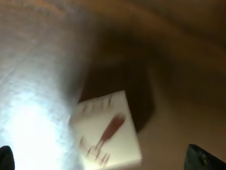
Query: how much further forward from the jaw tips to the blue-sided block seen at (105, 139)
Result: 0.4 in
